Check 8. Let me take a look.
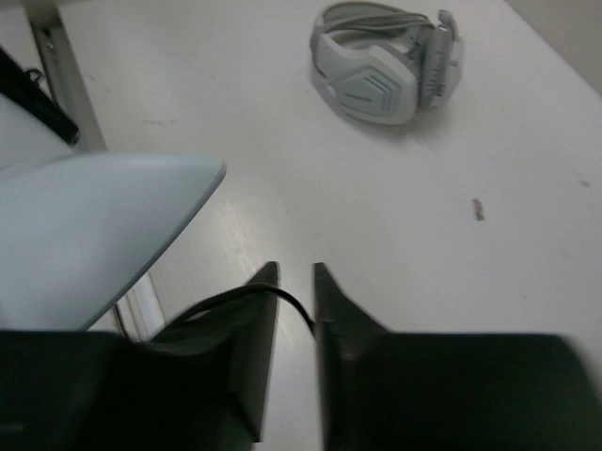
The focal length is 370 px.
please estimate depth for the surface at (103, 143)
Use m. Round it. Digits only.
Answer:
0.45
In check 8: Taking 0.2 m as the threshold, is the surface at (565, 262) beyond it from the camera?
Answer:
yes
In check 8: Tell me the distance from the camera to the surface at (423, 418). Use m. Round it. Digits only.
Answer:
0.03
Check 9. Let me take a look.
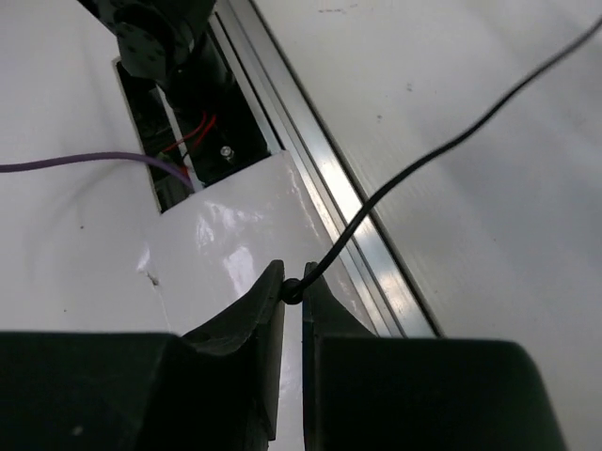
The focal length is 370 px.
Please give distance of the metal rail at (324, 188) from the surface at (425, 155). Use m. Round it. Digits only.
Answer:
0.09
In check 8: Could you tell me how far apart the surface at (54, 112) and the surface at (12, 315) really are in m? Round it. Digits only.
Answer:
0.08
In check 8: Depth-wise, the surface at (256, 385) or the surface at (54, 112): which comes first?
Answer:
surface at (256, 385)
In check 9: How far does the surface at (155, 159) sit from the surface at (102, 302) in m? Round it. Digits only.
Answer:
0.14
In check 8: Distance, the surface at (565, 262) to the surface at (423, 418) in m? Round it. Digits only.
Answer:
0.51
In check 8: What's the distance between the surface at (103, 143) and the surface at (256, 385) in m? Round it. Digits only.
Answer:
0.46
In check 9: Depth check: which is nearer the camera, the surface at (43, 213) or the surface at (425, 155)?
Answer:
surface at (425, 155)
